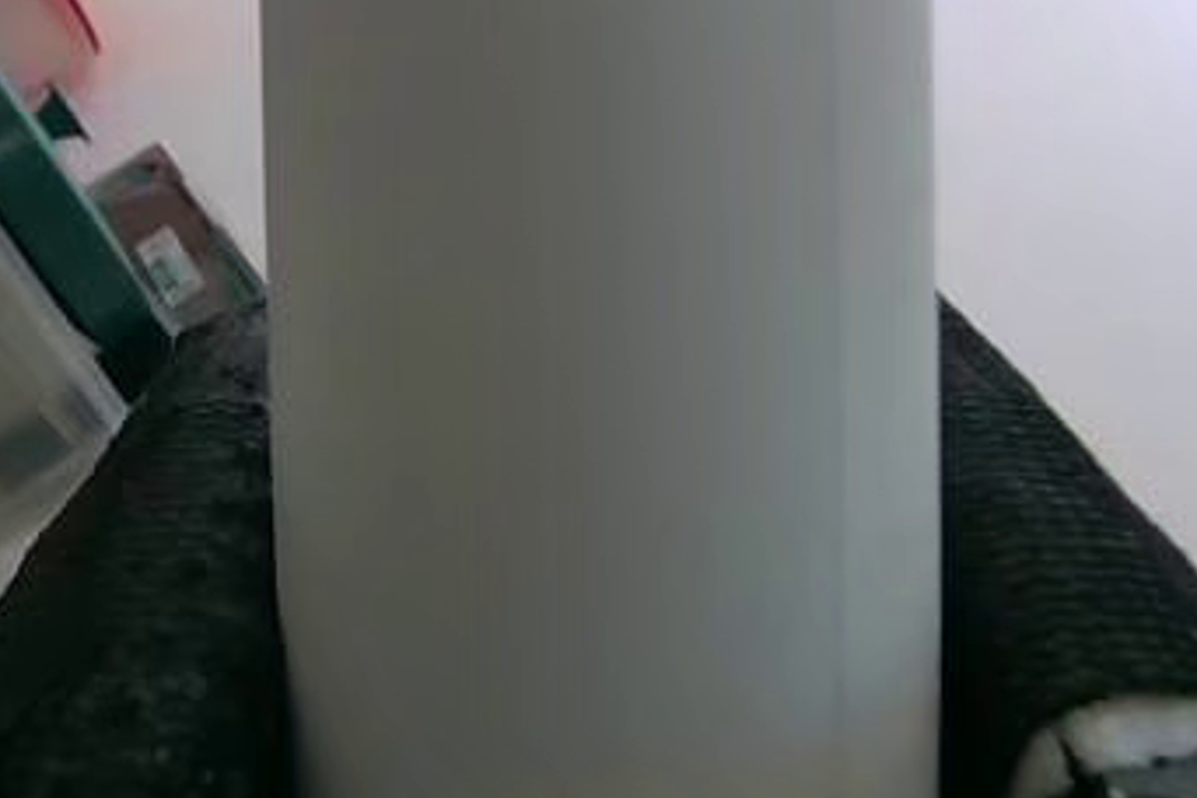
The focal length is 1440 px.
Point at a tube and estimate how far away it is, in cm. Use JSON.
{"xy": [586, 260], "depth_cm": 5.7}
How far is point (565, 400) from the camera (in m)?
0.057
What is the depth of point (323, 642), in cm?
6.1
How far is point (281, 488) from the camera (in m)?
0.064
